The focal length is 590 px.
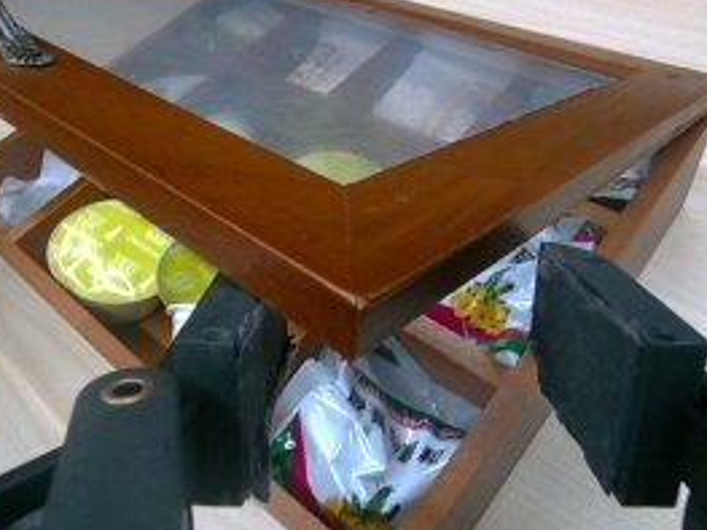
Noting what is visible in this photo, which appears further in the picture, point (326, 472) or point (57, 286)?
point (57, 286)

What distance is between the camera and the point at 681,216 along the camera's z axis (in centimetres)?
23.8

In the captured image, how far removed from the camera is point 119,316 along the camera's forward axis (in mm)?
227

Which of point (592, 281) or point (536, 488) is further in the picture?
point (536, 488)

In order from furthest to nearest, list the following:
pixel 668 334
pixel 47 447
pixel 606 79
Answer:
pixel 47 447 → pixel 606 79 → pixel 668 334

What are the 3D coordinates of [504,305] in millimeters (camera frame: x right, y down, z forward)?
(46, 12, 179)

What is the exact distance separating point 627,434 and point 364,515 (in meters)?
0.105

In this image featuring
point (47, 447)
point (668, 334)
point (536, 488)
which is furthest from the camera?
point (47, 447)

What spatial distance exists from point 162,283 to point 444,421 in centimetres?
10.5

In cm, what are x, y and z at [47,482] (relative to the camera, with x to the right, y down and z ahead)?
(-3.3, 2.4, 6.4)

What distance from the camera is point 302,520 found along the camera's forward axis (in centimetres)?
14.4

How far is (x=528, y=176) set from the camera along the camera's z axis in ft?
0.312

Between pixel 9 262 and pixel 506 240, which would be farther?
pixel 9 262

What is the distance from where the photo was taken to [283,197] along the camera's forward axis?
0.080m

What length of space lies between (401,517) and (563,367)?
0.305 ft

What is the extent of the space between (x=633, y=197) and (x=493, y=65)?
0.067m

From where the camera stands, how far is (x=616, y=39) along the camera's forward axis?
31.4 cm

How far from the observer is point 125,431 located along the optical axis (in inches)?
2.38

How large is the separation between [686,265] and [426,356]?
0.397 feet

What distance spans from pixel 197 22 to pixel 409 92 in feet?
0.294

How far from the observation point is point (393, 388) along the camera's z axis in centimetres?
18.7

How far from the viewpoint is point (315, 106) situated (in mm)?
142

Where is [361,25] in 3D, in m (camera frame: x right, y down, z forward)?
(0.003, -0.098, 0.236)
